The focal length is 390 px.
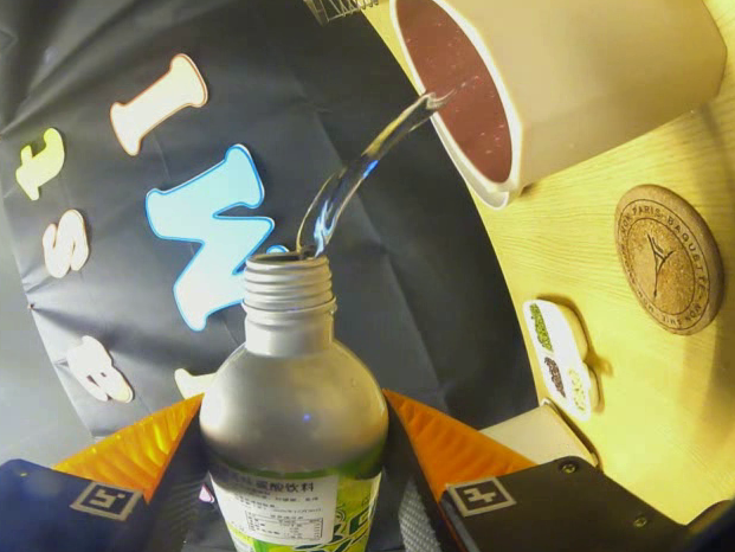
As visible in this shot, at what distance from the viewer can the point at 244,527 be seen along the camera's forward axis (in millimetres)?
111

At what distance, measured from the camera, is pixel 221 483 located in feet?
0.36

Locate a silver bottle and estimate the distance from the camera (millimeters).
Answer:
(295, 416), 102 millimeters

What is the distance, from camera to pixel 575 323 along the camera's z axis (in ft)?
1.03

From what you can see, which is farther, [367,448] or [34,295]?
[34,295]

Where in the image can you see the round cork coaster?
(668, 260)

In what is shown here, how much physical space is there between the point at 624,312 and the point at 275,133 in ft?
2.16

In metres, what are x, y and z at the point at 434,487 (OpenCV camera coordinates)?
(0.020, 0.061, 0.084)

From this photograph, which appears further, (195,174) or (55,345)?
(55,345)

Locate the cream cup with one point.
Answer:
[568,78]

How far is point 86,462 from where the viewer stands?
7.5 centimetres

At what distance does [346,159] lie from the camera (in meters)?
0.65

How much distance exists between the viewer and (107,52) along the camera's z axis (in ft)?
2.41

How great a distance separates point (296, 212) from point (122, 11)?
835 mm

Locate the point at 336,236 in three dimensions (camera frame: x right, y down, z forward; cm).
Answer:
(-5.2, -7.8, 66.8)

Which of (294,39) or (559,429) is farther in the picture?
(294,39)

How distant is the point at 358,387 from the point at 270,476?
4.1cm

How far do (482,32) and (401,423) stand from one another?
0.423ft

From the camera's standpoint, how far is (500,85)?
0.237ft

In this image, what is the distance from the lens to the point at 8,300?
96.4 centimetres
